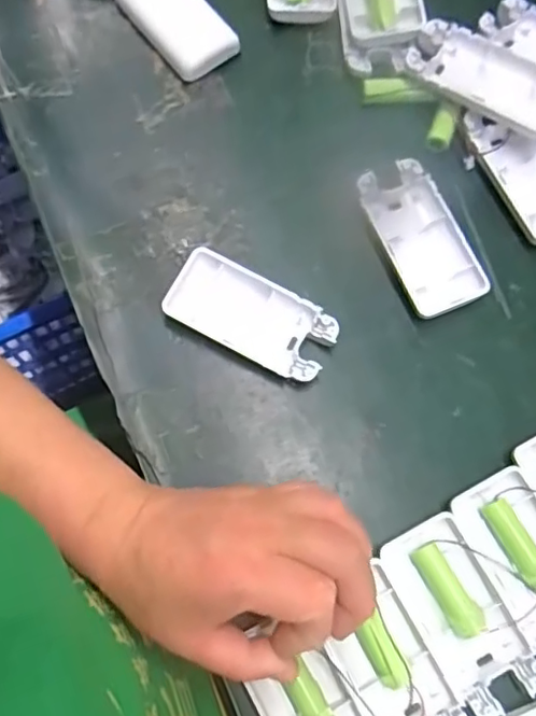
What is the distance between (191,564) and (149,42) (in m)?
0.326

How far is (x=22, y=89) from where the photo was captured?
40.0cm

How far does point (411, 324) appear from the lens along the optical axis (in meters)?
0.370

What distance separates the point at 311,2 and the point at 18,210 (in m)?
0.772

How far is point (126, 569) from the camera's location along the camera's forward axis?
0.897 ft

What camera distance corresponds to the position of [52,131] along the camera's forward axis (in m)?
0.393

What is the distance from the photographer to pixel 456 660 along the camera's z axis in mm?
318

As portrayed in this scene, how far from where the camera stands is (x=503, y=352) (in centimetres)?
37.3

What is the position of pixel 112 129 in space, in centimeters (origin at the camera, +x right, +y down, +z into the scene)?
(-9.7, -14.1, 39.3)

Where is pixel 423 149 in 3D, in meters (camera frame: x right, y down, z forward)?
(0.093, -0.125, 0.394)

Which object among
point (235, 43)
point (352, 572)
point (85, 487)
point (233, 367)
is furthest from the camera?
point (235, 43)

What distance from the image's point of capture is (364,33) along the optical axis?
40.0 cm

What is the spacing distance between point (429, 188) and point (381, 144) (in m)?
0.043

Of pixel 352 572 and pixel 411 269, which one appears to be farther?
pixel 411 269

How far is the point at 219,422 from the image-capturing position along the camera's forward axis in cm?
35.1

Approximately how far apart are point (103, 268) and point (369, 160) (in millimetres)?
175

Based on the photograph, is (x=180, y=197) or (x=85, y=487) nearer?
(x=85, y=487)

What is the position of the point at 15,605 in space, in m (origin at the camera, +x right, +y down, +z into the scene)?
(-0.086, 0.084, 0.206)

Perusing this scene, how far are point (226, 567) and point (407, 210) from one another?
0.238m

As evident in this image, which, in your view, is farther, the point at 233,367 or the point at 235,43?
the point at 235,43

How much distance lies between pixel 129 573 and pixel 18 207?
36.22 inches

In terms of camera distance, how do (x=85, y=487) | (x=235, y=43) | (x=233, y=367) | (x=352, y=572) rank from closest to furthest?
(x=352, y=572)
(x=85, y=487)
(x=233, y=367)
(x=235, y=43)

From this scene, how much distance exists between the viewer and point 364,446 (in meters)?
0.353
